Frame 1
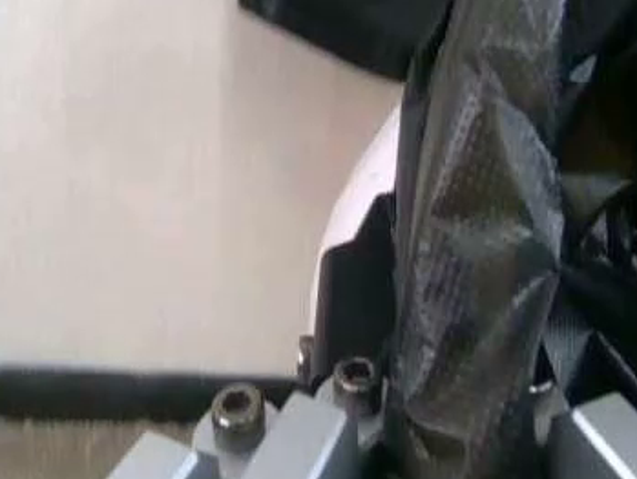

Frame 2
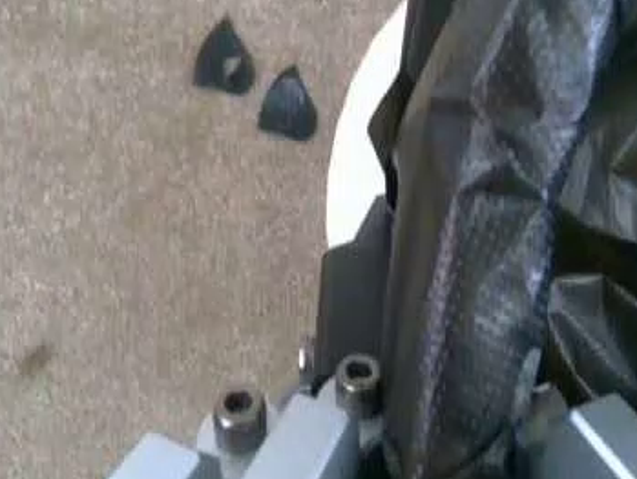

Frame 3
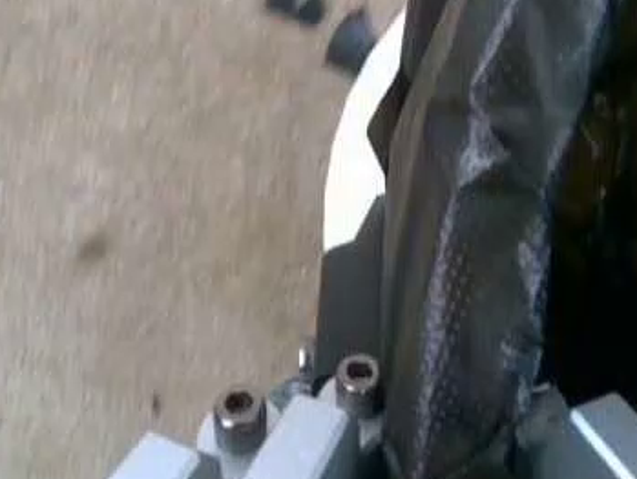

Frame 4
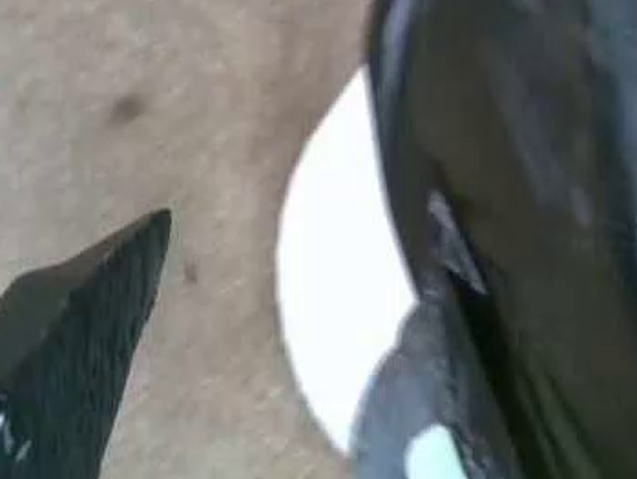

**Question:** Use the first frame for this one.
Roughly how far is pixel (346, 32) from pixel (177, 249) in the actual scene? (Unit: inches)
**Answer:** 8.8 in

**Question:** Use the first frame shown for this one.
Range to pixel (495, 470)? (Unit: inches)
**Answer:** 3.3 in

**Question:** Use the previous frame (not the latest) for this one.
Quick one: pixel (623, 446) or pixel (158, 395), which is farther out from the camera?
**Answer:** pixel (158, 395)

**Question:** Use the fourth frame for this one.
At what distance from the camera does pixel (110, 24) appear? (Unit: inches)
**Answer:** 14.1 in

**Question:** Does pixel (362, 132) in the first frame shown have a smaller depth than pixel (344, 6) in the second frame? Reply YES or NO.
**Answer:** YES

